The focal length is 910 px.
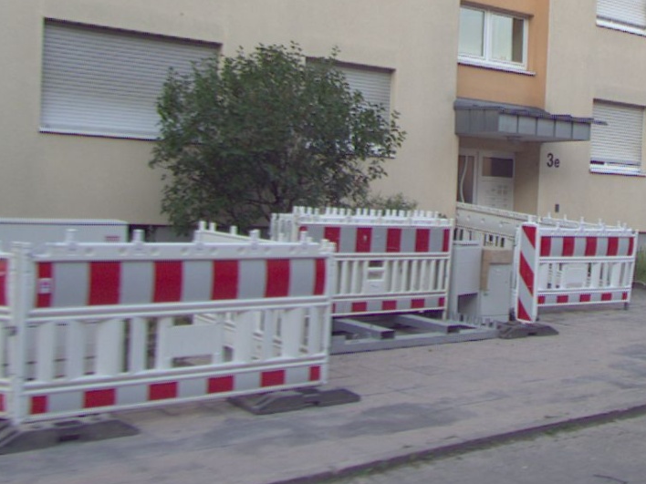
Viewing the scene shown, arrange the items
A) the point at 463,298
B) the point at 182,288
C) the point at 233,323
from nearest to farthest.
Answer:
the point at 182,288 < the point at 233,323 < the point at 463,298

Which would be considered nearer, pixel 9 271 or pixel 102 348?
pixel 9 271

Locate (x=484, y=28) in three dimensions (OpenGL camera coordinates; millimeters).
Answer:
(2925, 3703, -16024)

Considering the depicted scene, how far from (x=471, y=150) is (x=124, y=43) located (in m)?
6.77

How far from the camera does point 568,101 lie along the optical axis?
656 inches

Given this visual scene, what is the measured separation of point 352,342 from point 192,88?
14.1ft

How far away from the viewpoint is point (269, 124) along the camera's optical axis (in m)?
10.5

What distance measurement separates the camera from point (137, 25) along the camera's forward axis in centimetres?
1229

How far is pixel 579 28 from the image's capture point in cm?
1669

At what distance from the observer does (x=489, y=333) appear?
9313 mm

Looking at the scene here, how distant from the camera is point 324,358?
7.83 meters

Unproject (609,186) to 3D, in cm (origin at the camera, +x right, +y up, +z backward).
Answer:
(567, 105, -1744)

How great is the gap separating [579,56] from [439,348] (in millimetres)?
10025

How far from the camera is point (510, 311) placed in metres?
10.6

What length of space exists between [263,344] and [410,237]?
2807 mm

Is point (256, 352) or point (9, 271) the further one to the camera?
point (256, 352)

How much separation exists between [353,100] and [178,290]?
6.41m

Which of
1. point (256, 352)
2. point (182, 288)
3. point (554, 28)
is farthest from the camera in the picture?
point (554, 28)

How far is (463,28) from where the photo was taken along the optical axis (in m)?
16.0

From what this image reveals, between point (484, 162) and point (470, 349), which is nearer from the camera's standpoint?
point (470, 349)

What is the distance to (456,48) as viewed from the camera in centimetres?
1867

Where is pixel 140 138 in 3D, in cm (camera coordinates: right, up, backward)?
(-243, 136, -1245)

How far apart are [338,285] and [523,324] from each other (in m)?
3.75
